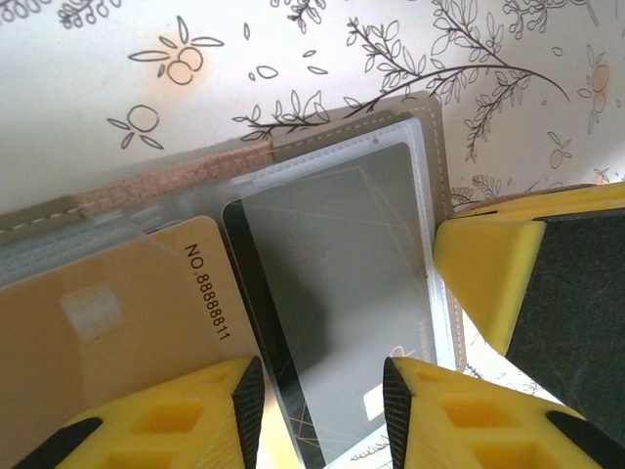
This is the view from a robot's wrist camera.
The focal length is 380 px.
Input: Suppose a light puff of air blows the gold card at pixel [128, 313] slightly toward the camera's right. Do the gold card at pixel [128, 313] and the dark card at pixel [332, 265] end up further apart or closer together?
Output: closer together
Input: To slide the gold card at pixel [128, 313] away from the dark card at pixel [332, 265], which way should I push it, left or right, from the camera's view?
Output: left
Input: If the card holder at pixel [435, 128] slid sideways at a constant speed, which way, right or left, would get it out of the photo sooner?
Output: right
